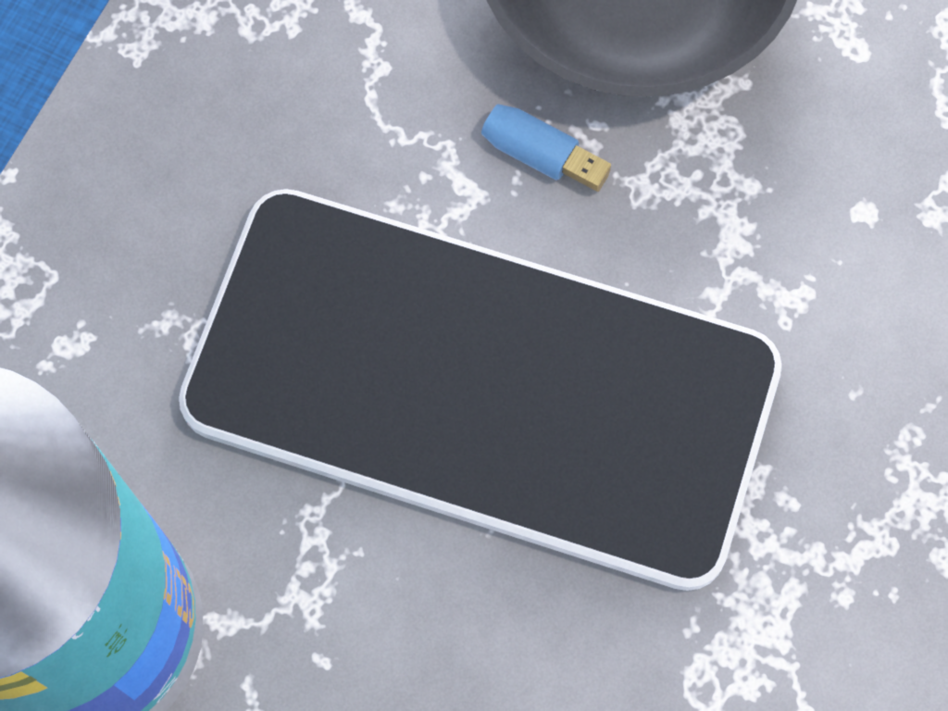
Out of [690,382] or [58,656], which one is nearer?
[58,656]

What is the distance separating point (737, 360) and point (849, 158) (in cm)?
7.5

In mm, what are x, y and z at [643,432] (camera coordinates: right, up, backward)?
(47, -21, -528)

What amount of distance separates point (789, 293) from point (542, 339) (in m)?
0.074

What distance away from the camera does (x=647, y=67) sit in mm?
564

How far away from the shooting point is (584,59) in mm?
563

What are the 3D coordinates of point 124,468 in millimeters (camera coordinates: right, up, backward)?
(-98, -32, -534)

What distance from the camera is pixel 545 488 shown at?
52.3cm

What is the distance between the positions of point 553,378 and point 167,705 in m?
0.139

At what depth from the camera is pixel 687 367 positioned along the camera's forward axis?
0.533m

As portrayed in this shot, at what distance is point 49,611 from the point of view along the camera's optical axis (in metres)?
0.378

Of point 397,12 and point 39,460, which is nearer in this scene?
point 39,460

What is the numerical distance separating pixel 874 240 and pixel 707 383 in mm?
69

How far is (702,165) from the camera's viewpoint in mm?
561

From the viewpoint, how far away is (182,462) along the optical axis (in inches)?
21.06

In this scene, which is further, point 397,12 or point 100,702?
point 397,12

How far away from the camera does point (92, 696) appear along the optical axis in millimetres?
449
